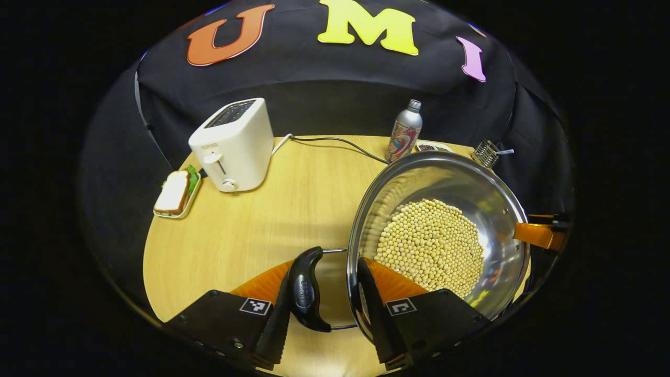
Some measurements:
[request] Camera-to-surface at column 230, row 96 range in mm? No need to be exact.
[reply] The camera is 390 millimeters from the surface at column 230, row 96.
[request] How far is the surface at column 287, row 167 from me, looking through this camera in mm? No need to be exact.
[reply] 377 millimeters from the camera.
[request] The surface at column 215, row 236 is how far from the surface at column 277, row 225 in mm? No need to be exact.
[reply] Around 127 millimeters, point to point.
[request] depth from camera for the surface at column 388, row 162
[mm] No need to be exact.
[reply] It's 392 millimeters away.
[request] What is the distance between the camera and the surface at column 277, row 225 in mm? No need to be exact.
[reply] It's 278 millimeters away.
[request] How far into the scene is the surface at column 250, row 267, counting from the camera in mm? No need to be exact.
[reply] The surface at column 250, row 267 sits about 220 millimeters away.
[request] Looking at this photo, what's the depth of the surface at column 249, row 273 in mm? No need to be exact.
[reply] Maybe 213 millimeters.
